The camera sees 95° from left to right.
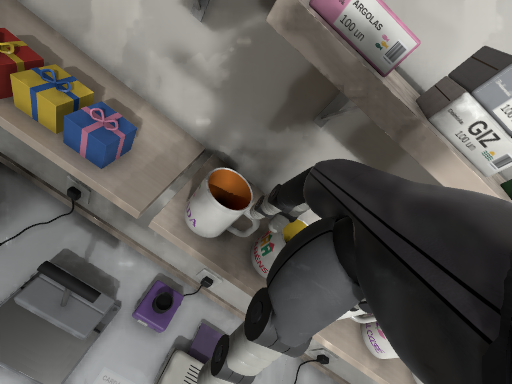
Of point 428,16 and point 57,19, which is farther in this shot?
point 57,19

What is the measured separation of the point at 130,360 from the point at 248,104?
32.98 inches

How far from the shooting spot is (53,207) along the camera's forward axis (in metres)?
0.842

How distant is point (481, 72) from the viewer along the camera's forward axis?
0.180m

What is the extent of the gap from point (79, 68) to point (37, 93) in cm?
17.3

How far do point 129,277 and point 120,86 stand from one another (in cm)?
66.9

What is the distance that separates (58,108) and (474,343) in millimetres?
444

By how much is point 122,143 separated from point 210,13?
24.4cm

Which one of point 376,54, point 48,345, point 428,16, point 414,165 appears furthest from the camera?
point 48,345

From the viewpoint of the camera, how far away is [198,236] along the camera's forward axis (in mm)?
395

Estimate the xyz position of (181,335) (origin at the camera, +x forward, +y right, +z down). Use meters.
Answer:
(0.847, -0.267, 0.514)

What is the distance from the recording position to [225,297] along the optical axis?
94.7cm

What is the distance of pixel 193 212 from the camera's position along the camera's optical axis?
0.370m

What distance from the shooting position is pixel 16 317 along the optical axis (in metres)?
0.633

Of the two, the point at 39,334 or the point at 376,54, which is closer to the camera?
the point at 376,54

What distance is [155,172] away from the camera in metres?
0.416

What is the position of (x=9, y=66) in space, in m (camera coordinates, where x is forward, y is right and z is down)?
(0.318, -0.332, -0.169)

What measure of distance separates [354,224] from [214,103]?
439 mm

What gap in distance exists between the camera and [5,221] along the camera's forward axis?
2.458 feet

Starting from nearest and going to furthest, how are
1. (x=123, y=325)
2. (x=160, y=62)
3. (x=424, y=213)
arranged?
(x=424, y=213) < (x=160, y=62) < (x=123, y=325)

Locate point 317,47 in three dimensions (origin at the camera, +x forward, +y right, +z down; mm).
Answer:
(165, 43, -101)

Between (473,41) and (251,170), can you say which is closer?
(473,41)

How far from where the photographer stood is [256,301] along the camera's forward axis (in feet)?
0.327
